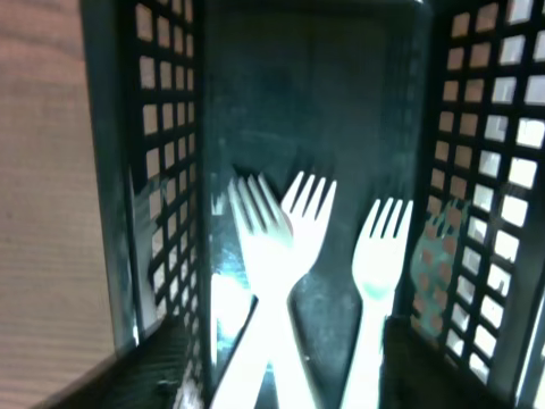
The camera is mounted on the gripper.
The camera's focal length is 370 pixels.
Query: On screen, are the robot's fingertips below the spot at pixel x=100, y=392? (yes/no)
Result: No.
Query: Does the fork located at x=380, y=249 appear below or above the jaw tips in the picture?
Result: The fork located at x=380, y=249 appears above the jaw tips in the picture.
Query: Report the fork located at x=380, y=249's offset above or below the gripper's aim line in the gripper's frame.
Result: Go 1.2in down.
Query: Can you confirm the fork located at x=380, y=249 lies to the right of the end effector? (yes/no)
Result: Yes
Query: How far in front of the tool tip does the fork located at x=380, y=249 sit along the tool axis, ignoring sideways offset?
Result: Close to 3.4in.
